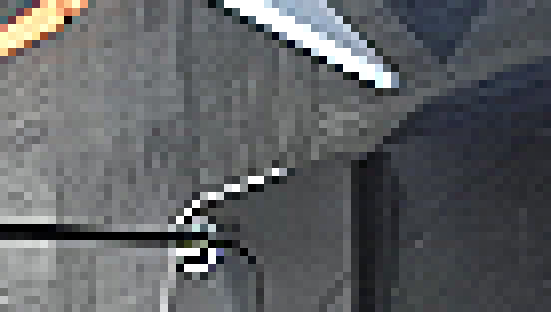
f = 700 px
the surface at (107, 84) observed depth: 1.3 m
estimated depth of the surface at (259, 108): 1.1 m
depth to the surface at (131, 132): 1.2 m
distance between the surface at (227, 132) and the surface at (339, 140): 0.2 m
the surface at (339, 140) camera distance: 1.0 m
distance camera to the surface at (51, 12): 1.4 m
